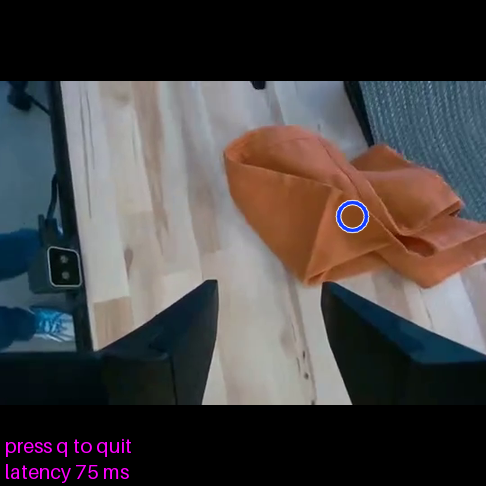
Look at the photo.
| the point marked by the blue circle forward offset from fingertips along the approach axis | 15.0 cm. |
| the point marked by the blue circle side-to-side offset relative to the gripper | 8.3 cm right. |
